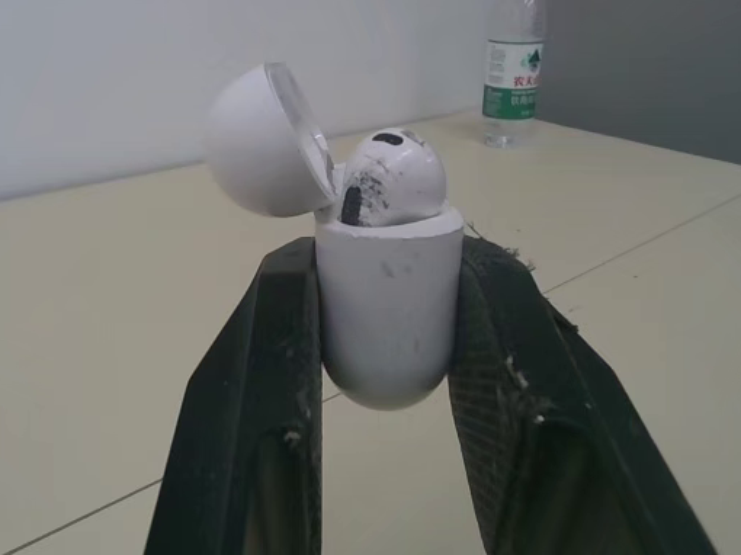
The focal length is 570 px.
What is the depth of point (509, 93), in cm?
70.0
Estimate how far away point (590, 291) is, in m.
0.396
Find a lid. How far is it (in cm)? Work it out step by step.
Position in the image: (266, 154)
Edge pixels: (231, 83), (297, 214)
Apparent span = √((297 - 231)² + (214 - 83)²) = 147 px
True span ≈ 1.9 cm
Distance = focal length · true span / apparent span = 570 · 1.9 / 147 = 7.4 cm
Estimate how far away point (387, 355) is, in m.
0.077
